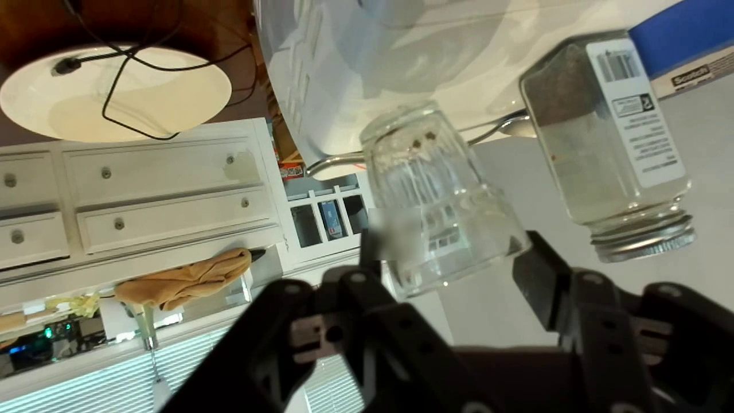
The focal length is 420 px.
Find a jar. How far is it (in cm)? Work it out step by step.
Location: (596, 126)
Endpoints: (565, 39), (652, 254)
Size in the image = √((652 - 565)² + (254 - 39)²) = 232 px
Real size ≈ 10.5 cm
Depth = focal length · real size / size in the image = 420 · 10.5 / 232 = 19.0 cm
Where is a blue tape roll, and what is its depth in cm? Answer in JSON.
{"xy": [688, 35], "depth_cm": 19.2}
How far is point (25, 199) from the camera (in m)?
1.278
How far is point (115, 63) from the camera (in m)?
0.417
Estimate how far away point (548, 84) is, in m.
0.207
